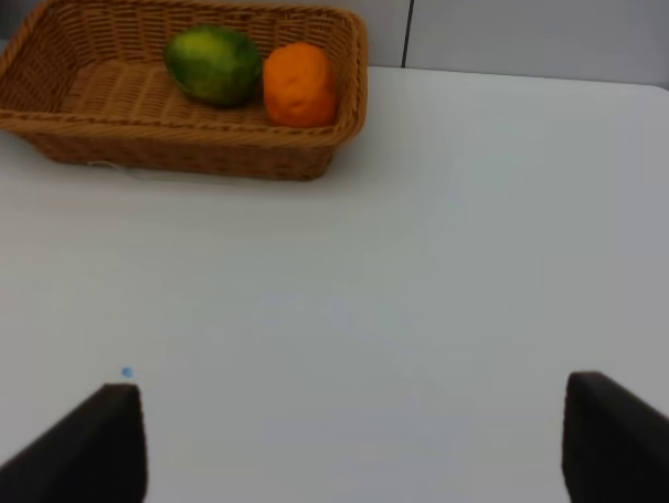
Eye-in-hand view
end effector tip to the tan basket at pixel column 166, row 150 distance: 17.1 inches.
gripper lateral delta to the orange: 1.0 inches left.
TCP to the orange along tool axis: 16.9 inches.
